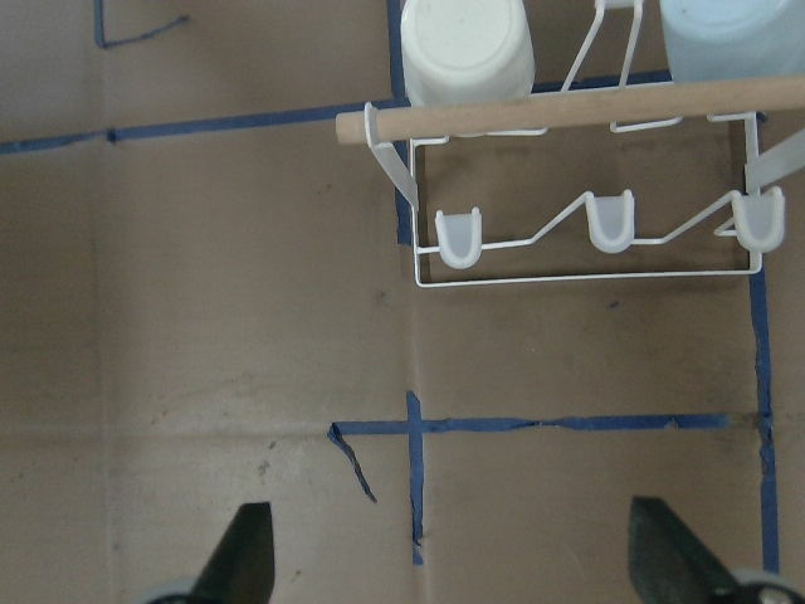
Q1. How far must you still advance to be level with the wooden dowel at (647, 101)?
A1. 9.8 cm ahead.

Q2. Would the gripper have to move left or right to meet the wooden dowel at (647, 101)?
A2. Looks like right.

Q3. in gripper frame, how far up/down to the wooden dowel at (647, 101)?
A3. Shift 13.1 cm up.

